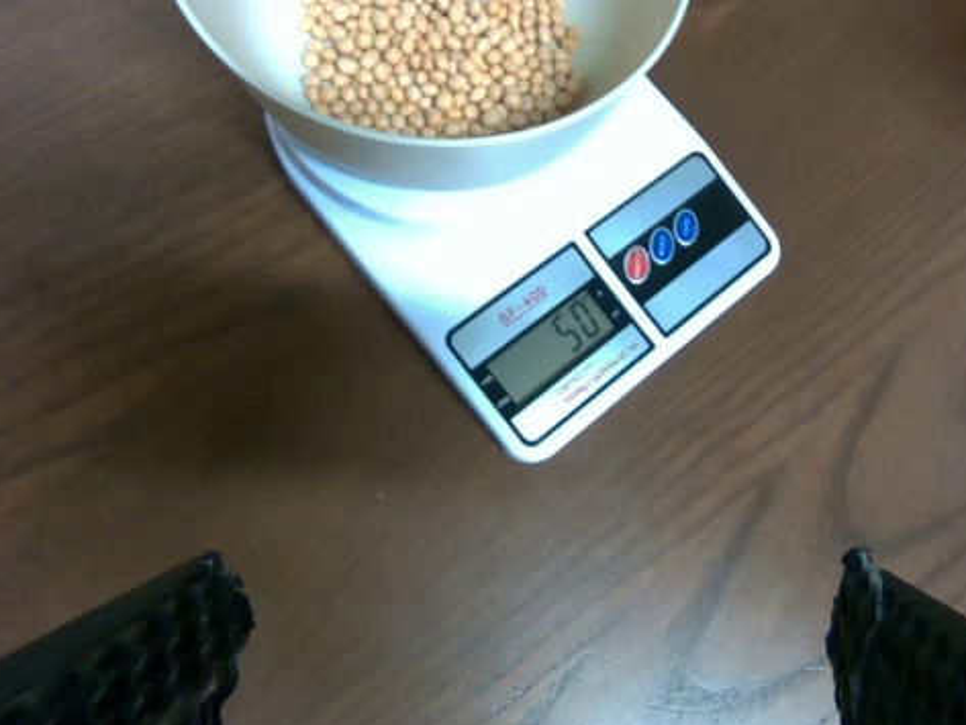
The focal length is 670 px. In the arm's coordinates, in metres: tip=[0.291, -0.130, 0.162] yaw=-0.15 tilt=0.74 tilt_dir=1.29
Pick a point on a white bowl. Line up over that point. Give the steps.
White bowl: pixel (250, 33)
Spot straight below the gripper: (487, 573)
Error right in the picture ≈ -0.095 m
Error up in the picture ≈ 0.186 m
Picture right, in the arm's axes = (cos(yaw), sin(yaw)) = (cos(-0.15), sin(-0.15)) = (0.989, -0.149)
Picture up, in the arm's axes = (-sin(yaw), cos(yaw)) = (0.149, 0.989)
Move = error right × picture right + error up × picture up = -0.095 × (0.989, -0.149) + 0.186 × (0.149, 0.989) = (-0.066, 0.198) m
Goal = tip + move = (0.291, -0.130) + (-0.066, 0.198) = (0.225, 0.068) m
Distance to move = √((-0.066)² + 0.198²) = 0.209 m
Lined up before moving (within 0.02 m)? 0.209 ≥ 0.02, so no
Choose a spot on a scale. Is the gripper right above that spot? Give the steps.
Scale: pixel (554, 276)
Spot straight below the gripper: (487, 573)
Error right in the picture ≈ 0.022 m
Error up in the picture ≈ 0.116 m
Picture right, in the arm's axes = (cos(yaw), sin(yaw)) = (cos(-0.15), sin(-0.15)) = (0.989, -0.149)
Picture up, in the arm's axes = (-sin(yaw), cos(yaw)) = (0.149, 0.989)
Move = error right × picture right + error up × picture up = 0.022 × (0.989, -0.149) + 0.116 × (0.149, 0.989) = (0.039, 0.111) m
Goal = tip + move = (0.291, -0.130) + (0.039, 0.111) = (0.330, -0.019) m
Distance to move = √(0.039² + 0.111²) = 0.118 m
Lined up (within 0.02 m)? 0.118 ≥ 0.02, so no
